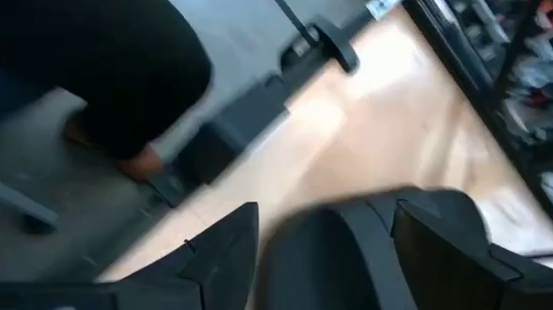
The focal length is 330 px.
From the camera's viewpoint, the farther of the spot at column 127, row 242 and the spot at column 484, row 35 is the spot at column 484, row 35.
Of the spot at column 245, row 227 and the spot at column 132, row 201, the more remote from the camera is the spot at column 132, row 201.
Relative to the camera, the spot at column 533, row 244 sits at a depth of 45 cm.
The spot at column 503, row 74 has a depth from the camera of 45 cm.
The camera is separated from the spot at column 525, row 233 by 44 cm.
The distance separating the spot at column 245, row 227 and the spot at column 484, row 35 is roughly 207 cm.
